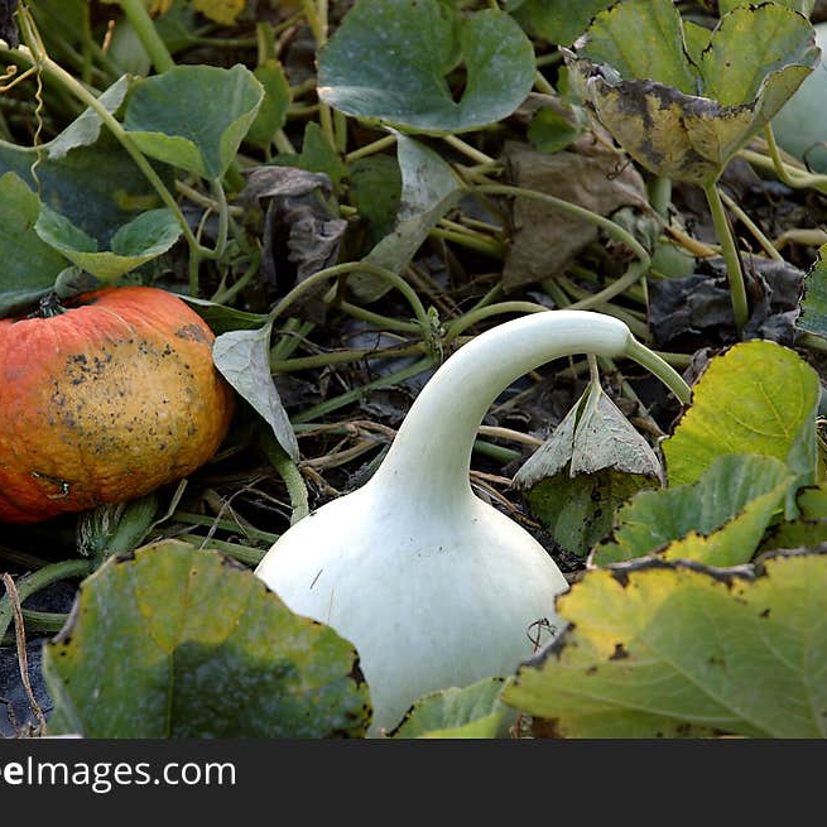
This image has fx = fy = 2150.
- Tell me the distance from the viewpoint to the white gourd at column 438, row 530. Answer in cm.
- 152 centimetres.
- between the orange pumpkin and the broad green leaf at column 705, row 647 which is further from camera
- The orange pumpkin.
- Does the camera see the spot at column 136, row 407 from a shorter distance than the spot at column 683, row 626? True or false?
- False.
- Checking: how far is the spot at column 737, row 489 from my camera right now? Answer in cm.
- 135 centimetres.
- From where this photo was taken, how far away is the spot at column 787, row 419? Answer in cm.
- 143 centimetres.
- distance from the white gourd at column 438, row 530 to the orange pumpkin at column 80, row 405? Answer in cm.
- 41 centimetres.
